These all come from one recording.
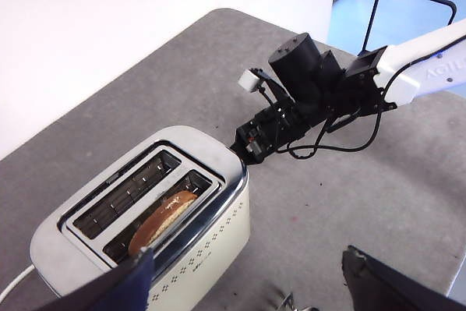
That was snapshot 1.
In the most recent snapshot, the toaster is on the left.
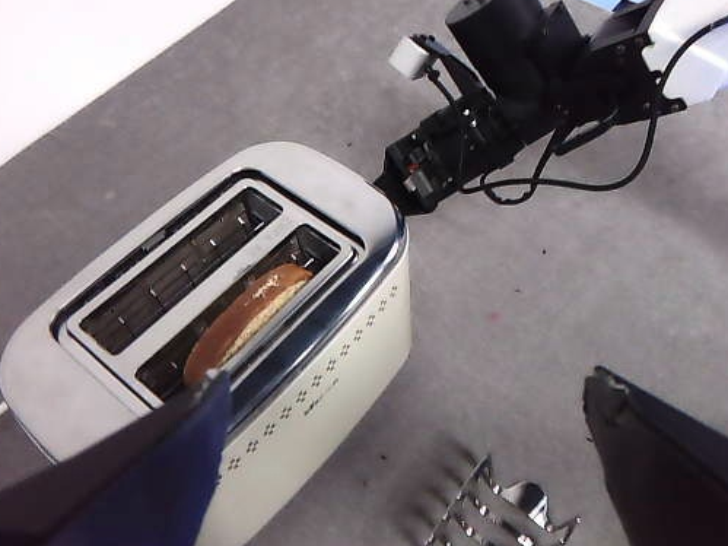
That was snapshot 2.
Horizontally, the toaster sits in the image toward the left.
